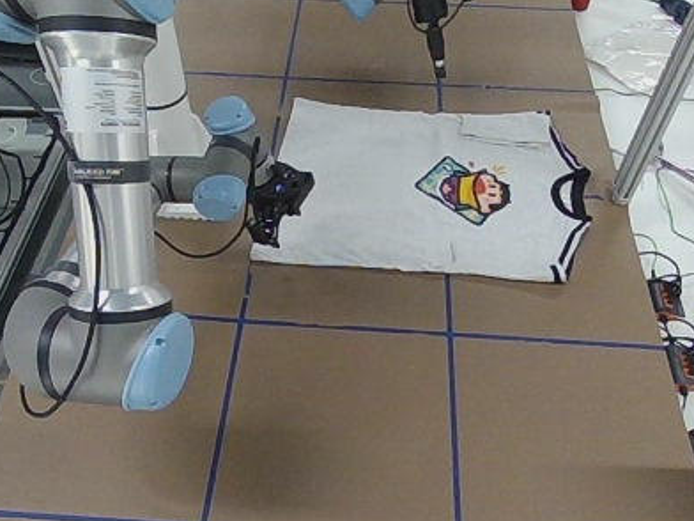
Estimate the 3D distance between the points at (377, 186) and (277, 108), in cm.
37.5
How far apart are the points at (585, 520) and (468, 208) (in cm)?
70.8
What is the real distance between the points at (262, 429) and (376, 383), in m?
0.22
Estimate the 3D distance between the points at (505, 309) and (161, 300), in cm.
75.3
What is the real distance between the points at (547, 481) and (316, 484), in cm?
37.8
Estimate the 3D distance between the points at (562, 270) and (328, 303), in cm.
47.0
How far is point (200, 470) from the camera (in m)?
1.08
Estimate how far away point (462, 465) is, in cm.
108.2
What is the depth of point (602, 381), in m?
1.18
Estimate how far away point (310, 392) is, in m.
1.16
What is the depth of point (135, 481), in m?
1.06
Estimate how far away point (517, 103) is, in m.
1.64
